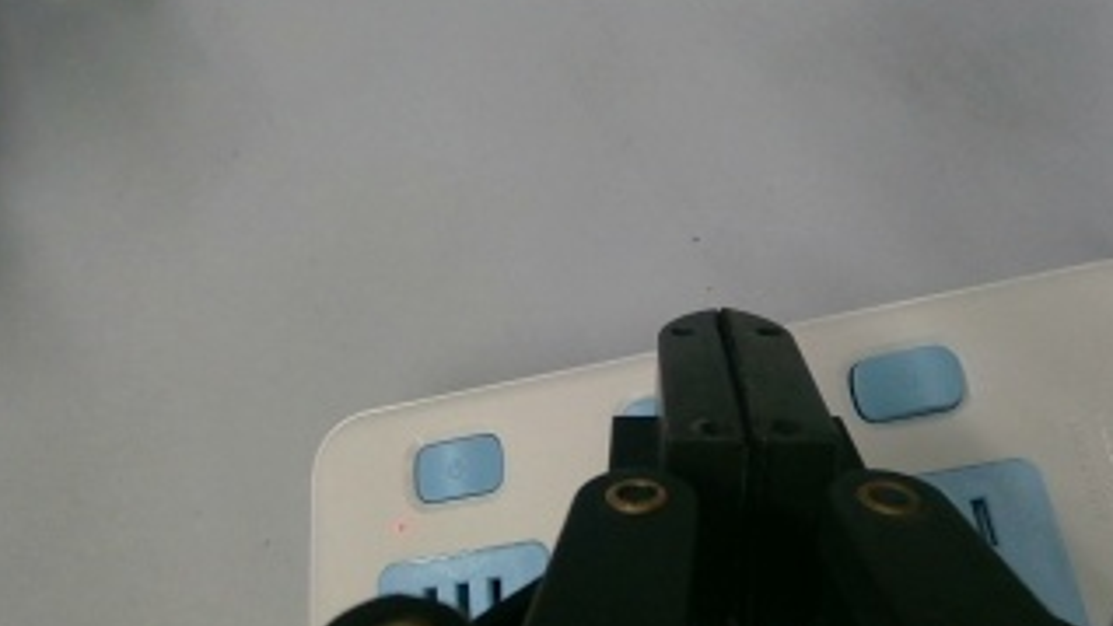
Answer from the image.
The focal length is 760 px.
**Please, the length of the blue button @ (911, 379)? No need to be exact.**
2 centimetres

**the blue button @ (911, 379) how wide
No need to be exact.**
1 centimetre

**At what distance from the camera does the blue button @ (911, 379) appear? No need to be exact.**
13 centimetres

